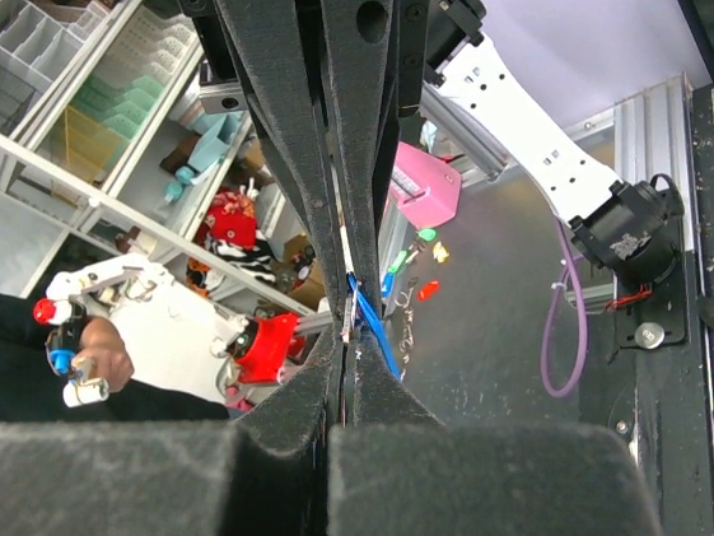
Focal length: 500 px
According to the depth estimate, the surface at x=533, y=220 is 73.6 centimeters from the camera.
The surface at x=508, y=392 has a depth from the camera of 62.2 centimeters.
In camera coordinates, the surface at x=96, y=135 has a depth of 183.9 centimeters.
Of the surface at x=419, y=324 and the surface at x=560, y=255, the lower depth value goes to the surface at x=560, y=255.
